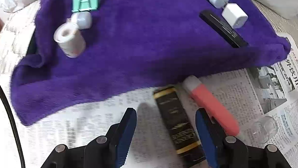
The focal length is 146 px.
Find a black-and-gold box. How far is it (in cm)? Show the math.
Pixel: (179, 123)
Opposite edges: (166, 131), (189, 121)
Span in the image = √((189 - 166)² + (131 - 121)²) = 25 px
Physical span ≈ 2.2 cm
Distance from the camera = focal length · physical span / span in the image = 146 · 2.2 / 25 = 12.8 cm
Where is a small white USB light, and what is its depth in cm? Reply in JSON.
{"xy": [83, 21], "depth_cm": 15.2}
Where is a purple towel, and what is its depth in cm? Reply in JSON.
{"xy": [149, 42], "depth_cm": 16.6}
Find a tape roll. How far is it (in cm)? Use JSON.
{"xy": [69, 39], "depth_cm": 12.3}
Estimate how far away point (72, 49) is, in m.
0.136
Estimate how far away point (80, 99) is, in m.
0.122
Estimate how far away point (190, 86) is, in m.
0.140
